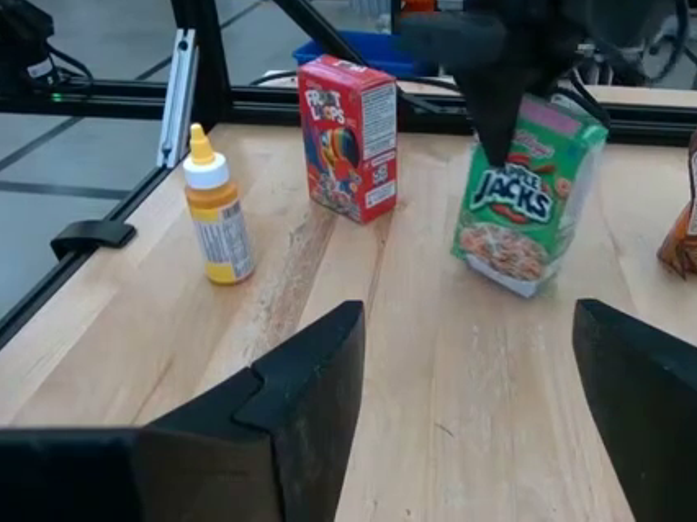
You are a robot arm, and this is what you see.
fingertip distance (the yellow bottle): 28.4 cm
fingertip distance (the green cereal box at <524, 197>): 25.5 cm
fingertip distance (the brown pouch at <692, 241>): 33.4 cm
